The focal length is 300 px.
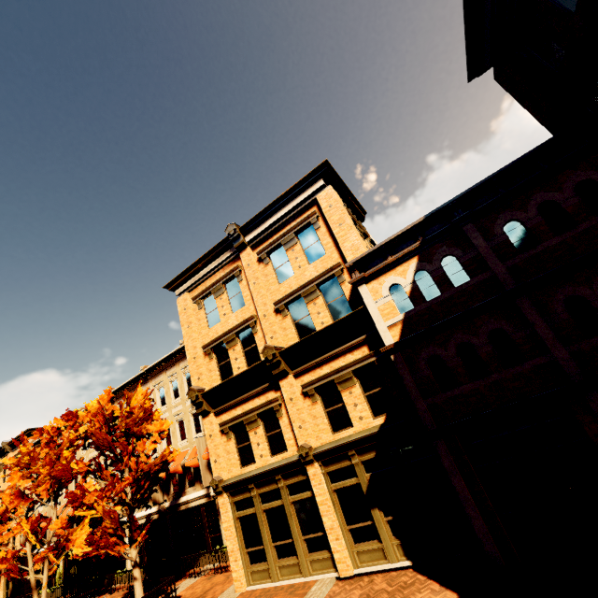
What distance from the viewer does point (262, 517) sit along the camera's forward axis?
12.3 meters

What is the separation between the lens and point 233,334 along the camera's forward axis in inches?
592

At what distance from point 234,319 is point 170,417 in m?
12.0

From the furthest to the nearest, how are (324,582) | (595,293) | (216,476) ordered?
(216,476)
(324,582)
(595,293)

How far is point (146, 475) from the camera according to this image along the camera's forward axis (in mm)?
14445

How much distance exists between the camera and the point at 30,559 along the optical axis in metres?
17.8

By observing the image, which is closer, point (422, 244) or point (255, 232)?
point (422, 244)

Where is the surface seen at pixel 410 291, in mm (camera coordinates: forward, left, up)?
(10516, -3927, 246)

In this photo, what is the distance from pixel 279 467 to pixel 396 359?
6.57 metres

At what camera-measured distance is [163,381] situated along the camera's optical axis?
23750mm

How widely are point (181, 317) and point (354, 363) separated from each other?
34.9 feet

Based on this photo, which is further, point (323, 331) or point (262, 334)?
point (262, 334)

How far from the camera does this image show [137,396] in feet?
55.2

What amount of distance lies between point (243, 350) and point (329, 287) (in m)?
5.38

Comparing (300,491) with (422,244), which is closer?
(422,244)

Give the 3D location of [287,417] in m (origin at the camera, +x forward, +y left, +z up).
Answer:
(12.82, 0.50, -5.07)

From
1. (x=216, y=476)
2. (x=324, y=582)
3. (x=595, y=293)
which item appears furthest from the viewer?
(x=216, y=476)

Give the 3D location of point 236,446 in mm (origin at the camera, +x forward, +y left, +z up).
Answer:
(14000, 2909, -6891)

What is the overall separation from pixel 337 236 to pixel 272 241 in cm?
359

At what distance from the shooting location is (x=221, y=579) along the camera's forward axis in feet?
46.7

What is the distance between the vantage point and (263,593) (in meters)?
11.2

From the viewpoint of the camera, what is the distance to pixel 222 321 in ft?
51.8

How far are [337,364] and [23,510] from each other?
23.9 meters
